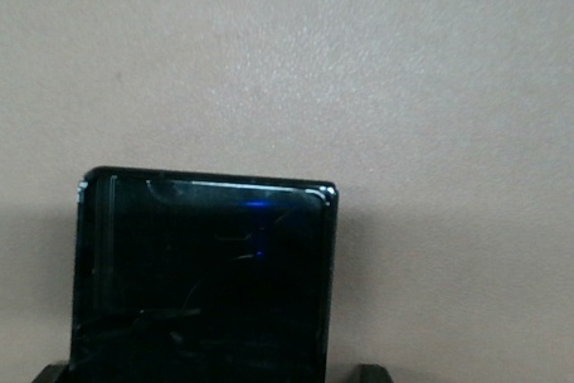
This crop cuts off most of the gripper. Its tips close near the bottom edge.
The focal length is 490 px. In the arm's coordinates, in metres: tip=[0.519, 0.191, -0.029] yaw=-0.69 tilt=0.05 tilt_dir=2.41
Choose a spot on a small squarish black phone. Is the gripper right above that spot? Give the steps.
Small squarish black phone: pixel (203, 276)
Going straight down, the gripper lands at: (217, 377)
Error right in the picture: about 0.001 m
Error up in the picture: about 0.043 m
Picture right, in the arm's axes = (cos(yaw), sin(yaw)) = (cos(-0.69), sin(-0.69)) = (0.771, -0.637)
Picture up, in the arm's axes = (-sin(yaw), cos(yaw)) = (0.637, 0.771)
Move = error right * picture right + error up * picture up = 0.001 * (0.771, -0.637) + 0.043 * (0.637, 0.771) = (0.028, 0.033) m
Target = tip + move = (0.519, 0.191) + (0.028, 0.033) = (0.547, 0.224) m
Distance to move = sqrt(0.028^2 + 0.033^2) = 0.043 m
Lined up (within 0.02 m)? 0.043 >= 0.02, so no
